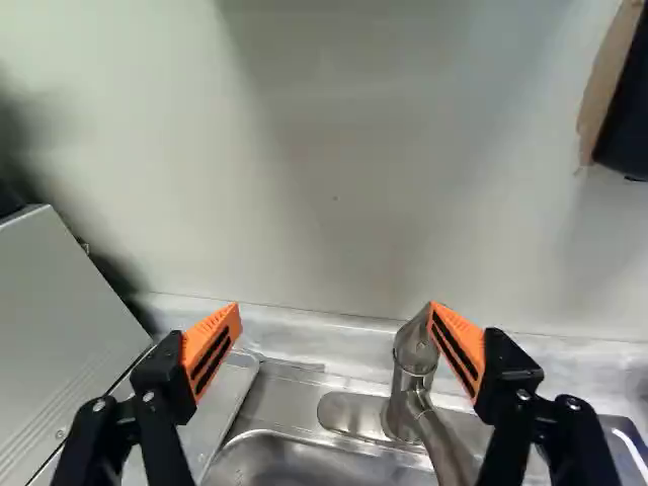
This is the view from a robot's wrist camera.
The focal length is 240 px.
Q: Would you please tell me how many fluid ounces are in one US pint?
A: There are 16 US fluid ounces in one US pint.
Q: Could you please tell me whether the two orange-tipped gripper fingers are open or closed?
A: They are open.
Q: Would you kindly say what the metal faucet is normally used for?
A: It is normally used to supply water for washing and rinsing.
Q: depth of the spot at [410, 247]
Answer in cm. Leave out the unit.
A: 31.3
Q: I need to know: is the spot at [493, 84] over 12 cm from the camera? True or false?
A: True.
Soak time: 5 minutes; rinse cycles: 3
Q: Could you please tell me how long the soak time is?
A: 5 minutes
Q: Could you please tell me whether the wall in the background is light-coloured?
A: Yes, it is.
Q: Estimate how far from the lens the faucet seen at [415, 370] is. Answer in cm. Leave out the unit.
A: 25.0
